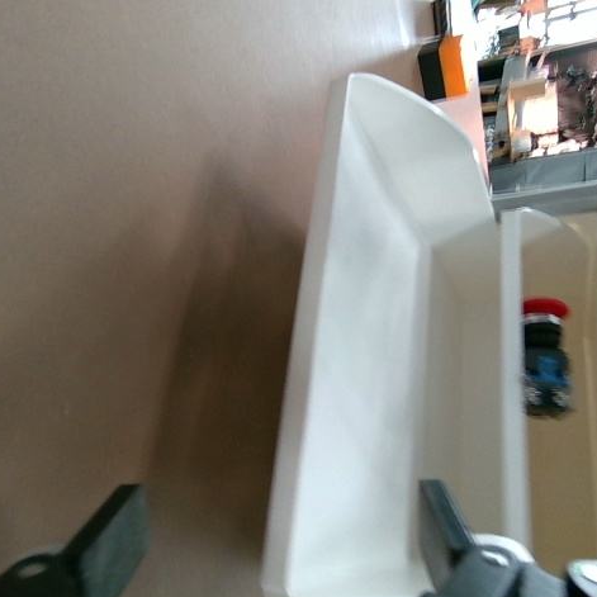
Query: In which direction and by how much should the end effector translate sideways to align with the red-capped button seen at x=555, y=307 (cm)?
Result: 17.3 cm right, roughly.
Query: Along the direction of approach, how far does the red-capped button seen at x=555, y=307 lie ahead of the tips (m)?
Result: Around 0.172 m forward.
